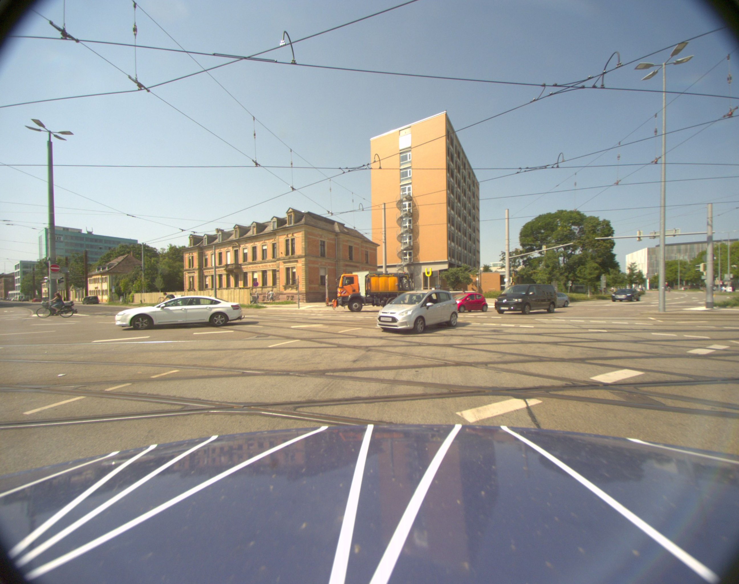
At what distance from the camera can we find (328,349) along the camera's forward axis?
297 inches

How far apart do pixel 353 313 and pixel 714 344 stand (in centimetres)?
1648

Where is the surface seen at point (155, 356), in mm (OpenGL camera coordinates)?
(-5835, -1665, -7036)

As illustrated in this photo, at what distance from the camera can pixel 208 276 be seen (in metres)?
51.3

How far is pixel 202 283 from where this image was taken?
5201cm

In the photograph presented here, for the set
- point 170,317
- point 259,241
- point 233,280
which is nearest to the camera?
point 170,317

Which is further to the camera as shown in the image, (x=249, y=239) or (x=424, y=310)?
(x=249, y=239)

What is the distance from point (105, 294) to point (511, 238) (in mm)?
92145

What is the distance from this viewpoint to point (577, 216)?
57.4m

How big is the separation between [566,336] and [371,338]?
6.45 metres

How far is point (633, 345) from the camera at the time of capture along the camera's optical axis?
23.6 ft

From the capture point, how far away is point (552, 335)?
347 inches

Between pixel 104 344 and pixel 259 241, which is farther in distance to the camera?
pixel 259 241

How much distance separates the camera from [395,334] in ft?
31.5

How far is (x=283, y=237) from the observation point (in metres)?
38.3

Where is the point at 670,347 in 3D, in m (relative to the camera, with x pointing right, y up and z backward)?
(7.84, -1.38, -6.79)

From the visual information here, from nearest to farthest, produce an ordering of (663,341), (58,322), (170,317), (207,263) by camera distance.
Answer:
(663,341) → (170,317) → (58,322) → (207,263)

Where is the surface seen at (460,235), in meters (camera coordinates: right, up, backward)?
(22.18, 14.57, -64.33)

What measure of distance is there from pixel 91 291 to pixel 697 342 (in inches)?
4289

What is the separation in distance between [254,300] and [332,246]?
1394 cm

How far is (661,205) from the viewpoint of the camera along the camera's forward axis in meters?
14.9

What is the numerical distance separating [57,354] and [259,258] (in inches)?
1463

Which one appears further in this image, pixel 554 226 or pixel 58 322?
pixel 554 226
